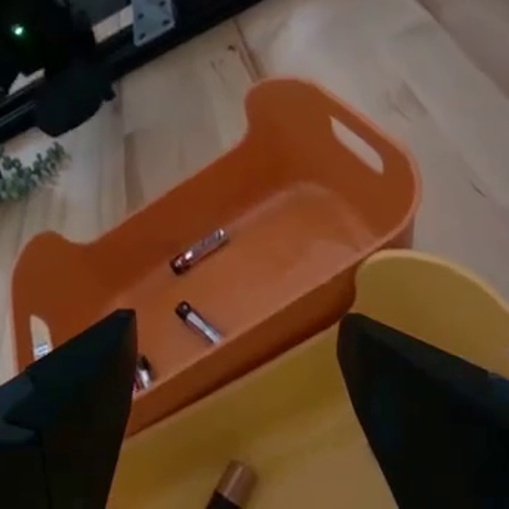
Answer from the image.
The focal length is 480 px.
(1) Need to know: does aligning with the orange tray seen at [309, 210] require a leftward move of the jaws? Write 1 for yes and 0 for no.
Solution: 0
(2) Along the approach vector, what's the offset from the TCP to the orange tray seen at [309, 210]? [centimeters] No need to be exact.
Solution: 20 centimeters
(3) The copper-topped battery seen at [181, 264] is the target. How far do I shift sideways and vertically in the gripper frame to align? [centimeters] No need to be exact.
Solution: left: 2 centimeters, down: 6 centimeters
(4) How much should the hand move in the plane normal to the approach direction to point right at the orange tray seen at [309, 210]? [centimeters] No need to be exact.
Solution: right: 6 centimeters, down: 3 centimeters
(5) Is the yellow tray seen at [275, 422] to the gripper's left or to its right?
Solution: right
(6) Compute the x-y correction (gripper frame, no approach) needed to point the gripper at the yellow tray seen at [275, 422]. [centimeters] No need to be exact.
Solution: right: 3 centimeters, down: 10 centimeters
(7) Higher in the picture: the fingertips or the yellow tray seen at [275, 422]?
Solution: the fingertips
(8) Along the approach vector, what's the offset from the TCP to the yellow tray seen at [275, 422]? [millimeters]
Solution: 91 millimeters
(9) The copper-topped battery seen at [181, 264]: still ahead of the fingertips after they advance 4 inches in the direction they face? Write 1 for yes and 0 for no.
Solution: 1
